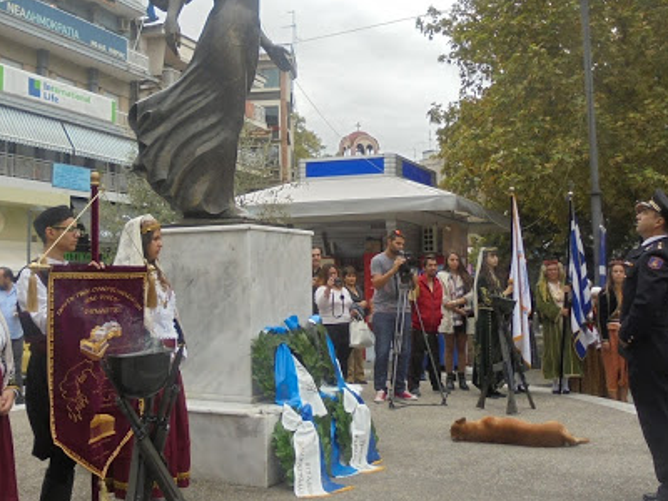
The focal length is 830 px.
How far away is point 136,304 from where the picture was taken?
4.19 m

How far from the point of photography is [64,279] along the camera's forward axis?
3.95 metres

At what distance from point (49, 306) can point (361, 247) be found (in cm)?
1862

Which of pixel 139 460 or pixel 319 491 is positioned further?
pixel 319 491

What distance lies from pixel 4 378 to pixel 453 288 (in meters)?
8.41

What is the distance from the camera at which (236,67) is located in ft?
21.1

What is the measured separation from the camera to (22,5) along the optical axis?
2907 centimetres

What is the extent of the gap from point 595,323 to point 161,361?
9.08 m

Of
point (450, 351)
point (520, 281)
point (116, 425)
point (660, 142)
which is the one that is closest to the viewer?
point (116, 425)

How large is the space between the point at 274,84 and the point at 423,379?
47.8 meters

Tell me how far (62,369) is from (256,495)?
1981 mm

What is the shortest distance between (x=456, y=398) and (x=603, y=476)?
438 centimetres

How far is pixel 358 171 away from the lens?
20.3 meters

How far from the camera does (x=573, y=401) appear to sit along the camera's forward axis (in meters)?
10.4

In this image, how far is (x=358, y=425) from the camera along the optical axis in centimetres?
636

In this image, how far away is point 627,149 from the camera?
17.4 metres

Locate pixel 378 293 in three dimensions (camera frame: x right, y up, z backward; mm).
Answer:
(515, -498, -9984)

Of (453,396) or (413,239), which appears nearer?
(453,396)

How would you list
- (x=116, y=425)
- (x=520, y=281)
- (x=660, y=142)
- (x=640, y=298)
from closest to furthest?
(x=116, y=425)
(x=640, y=298)
(x=520, y=281)
(x=660, y=142)

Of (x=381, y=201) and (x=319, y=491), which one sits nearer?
(x=319, y=491)

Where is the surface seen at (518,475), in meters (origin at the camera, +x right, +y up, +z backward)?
(1.32, -1.62, -6.27)

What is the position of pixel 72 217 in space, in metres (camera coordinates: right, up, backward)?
(-1.55, 0.19, -4.84)

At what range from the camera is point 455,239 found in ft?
77.1
